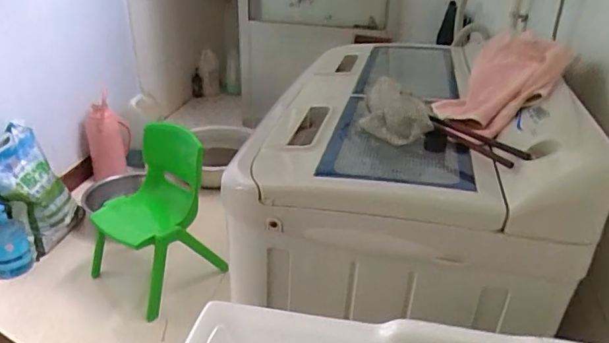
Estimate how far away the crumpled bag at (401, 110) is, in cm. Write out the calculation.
Edge pixels: (372, 85), (432, 130)
Physical size: about 10.1 cm
Size in pixels = sqrt((432 - 372)^2 + (130 - 85)^2) = 75 px
Focal length: about 480 px
Distance = focal length * physical size / size in pixels = 480 * 10.1 / 75 = 64.6 cm
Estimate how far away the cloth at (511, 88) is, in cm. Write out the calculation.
Edge pixels: (546, 38), (467, 128)
Physical size: about 17.2 cm
Size in pixels = sqrt((546 - 467)^2 + (128 - 38)^2) = 120 px
Distance = focal length * physical size / size in pixels = 480 * 17.2 / 120 = 68.8 cm
